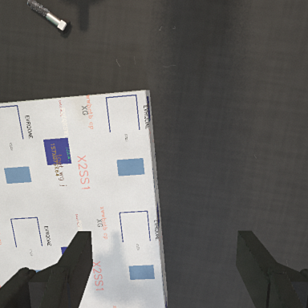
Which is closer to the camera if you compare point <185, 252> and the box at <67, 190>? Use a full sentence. For point <185, 252> versus the box at <67, 190>, closer to the camera is the box at <67, 190>.
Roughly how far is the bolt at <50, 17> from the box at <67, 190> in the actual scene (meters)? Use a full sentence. The bolt at <50, 17> and the box at <67, 190> sit about 0.159 m from each other.
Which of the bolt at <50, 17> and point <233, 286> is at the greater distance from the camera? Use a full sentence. Comparing how far the bolt at <50, 17> and point <233, 286> are from the camera, the farther is point <233, 286>.
